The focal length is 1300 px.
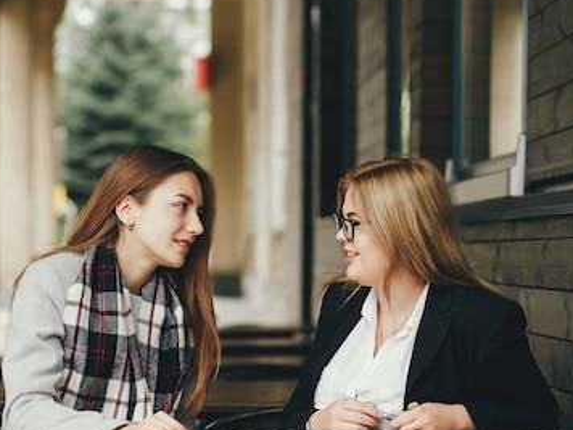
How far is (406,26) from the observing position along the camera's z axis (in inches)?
252

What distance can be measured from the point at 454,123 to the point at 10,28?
1681cm

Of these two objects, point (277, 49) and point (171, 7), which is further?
point (171, 7)

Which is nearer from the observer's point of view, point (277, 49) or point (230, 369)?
point (230, 369)

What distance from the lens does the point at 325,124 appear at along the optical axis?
915 cm

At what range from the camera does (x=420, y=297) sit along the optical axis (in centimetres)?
334

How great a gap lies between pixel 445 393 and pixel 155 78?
122 feet

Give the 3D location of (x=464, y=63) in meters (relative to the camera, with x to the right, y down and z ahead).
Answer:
(0.74, -0.63, 5.50)

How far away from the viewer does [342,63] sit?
9113 mm

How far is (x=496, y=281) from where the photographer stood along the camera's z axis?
4.39 meters

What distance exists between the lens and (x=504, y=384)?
125 inches

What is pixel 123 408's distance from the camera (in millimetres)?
3123

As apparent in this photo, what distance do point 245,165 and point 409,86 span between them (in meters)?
15.9

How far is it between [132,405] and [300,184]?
274 inches

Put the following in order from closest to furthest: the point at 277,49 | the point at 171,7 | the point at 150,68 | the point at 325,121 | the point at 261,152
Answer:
the point at 325,121 < the point at 277,49 < the point at 261,152 < the point at 150,68 < the point at 171,7

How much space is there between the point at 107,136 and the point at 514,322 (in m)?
37.3

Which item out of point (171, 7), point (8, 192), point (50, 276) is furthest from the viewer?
point (171, 7)

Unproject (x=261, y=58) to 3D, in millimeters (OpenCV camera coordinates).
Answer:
(-321, -1996, 16718)

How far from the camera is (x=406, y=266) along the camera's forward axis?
11.0 ft

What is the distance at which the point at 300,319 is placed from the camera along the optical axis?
10329mm

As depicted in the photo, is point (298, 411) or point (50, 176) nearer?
point (298, 411)

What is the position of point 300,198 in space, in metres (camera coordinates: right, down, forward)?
(0.11, -0.12, 10.05)

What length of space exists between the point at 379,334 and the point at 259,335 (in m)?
4.14
